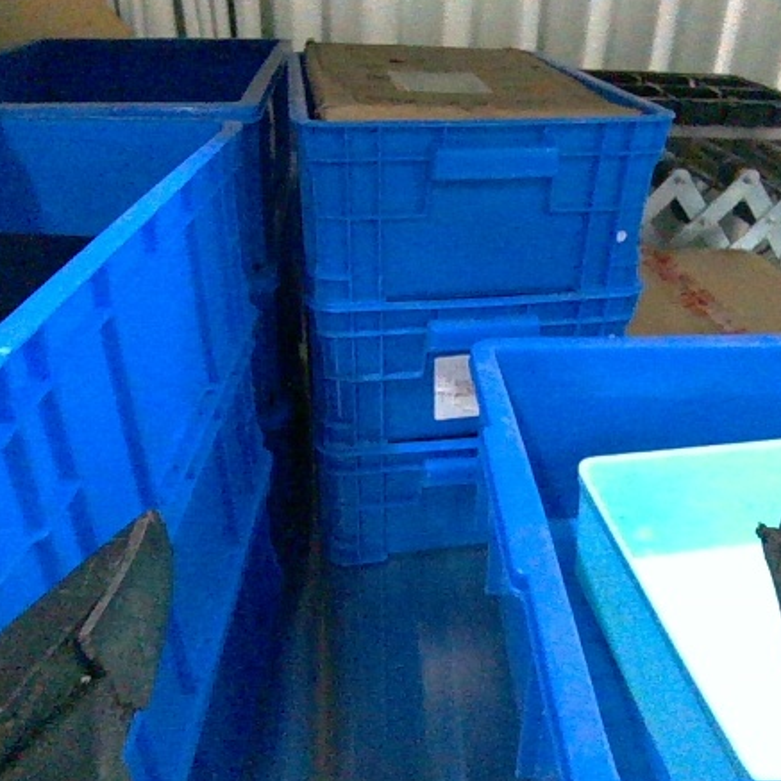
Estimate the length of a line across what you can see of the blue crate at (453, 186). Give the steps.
Physical size: about 30.4 cm
Edges: (301, 180), (648, 194)
Size in pixels = sqrt((648 - 301)^2 + (194 - 180)^2) = 347 px
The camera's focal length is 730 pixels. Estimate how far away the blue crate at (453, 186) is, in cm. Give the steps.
Depth = focal length * physical size / size in pixels = 730 * 30.4 / 347 = 64.0 cm
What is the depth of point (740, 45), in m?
1.681
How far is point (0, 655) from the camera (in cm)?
7.1
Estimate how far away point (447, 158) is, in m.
0.577
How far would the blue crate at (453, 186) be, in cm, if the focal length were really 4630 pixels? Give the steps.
Depth = focal length * physical size / size in pixels = 4630 * 30.4 / 347 = 405.6 cm
